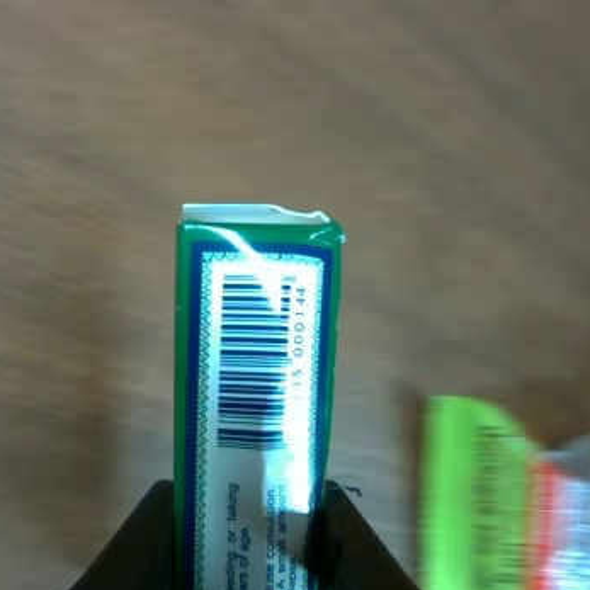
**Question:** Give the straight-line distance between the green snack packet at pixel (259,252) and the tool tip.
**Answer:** approx. 4.7 centimetres

